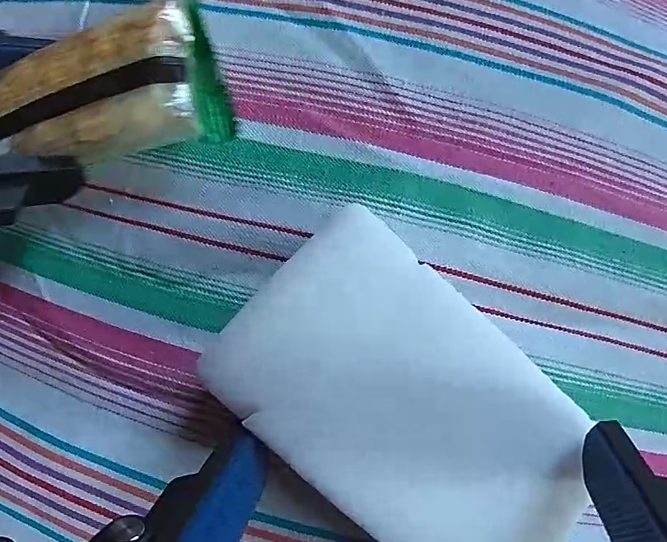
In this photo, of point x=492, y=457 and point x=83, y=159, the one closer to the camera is point x=492, y=457.
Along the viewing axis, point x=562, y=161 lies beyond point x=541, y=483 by 4.1 centimetres.
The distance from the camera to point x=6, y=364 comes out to 15.6 centimetres.
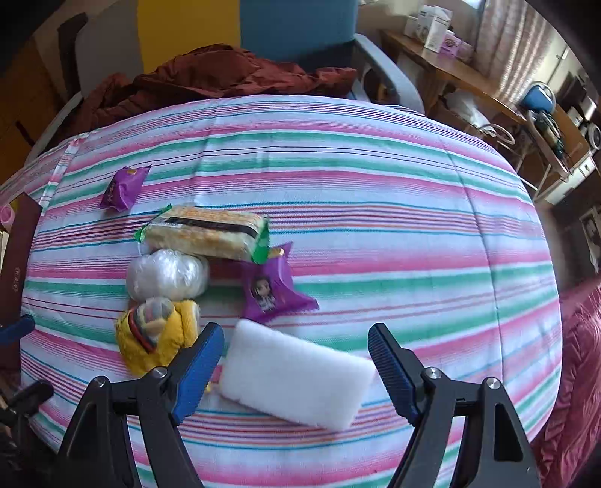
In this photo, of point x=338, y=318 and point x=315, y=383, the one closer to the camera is point x=315, y=383.
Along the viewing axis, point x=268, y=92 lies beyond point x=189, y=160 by 8.9 centimetres.
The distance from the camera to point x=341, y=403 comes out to 13.2 centimetres.
